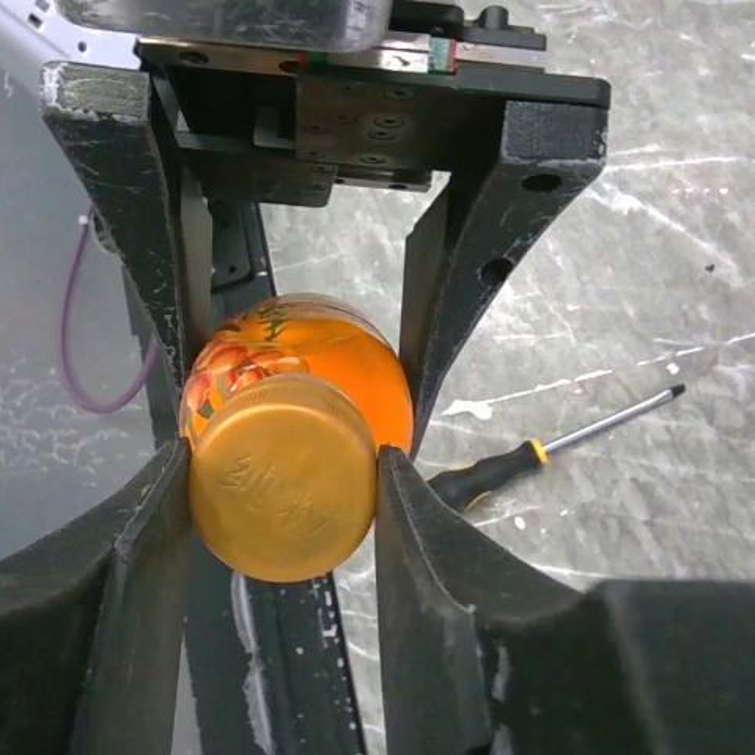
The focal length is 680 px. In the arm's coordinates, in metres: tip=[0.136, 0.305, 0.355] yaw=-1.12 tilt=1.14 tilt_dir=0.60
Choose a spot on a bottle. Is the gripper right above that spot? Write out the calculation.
Bottle: pixel (298, 394)
Going straight down, the gripper lands at: (286, 460)
Offset right in the picture ≈ 0.007 m
Offset up in the picture ≈ 0.012 m
Picture right, in the arm's axes = (cos(yaw), sin(yaw)) = (cos(-1.12), sin(-1.12)) = (0.436, -0.900)
Picture up, in the arm's axes = (-sin(yaw), cos(yaw)) = (0.900, 0.436)
Move = offset right * picture right + offset up * picture up = 0.007 * (0.436, -0.900) + 0.012 * (0.900, 0.436) = (0.014, -0.001) m
New position = tip + move = (0.136, 0.305) + (0.014, -0.001) = (0.150, 0.304) m
Distance to move = sqrt(0.014^2 + (-0.001)^2) = 0.014 m
Lined up (within 0.02 m)? 0.014 < 0.02, so yes
